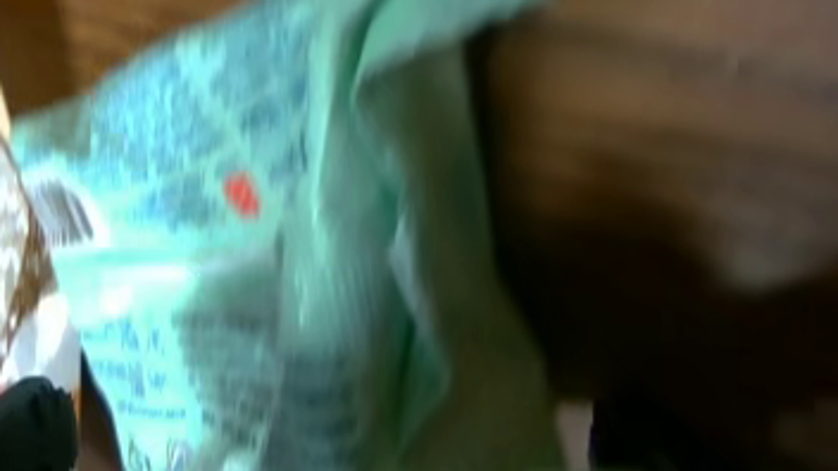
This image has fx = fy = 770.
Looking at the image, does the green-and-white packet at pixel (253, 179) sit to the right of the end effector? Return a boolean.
false
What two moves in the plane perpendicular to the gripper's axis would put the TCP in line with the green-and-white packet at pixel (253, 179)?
Move the gripper 13 millimetres to the left and 23 millimetres up.
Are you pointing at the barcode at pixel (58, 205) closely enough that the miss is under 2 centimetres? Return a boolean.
false
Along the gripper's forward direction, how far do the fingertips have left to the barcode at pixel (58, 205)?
49 millimetres along the approach axis.
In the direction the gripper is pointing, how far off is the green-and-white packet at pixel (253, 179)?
21 millimetres in the pointing direction.
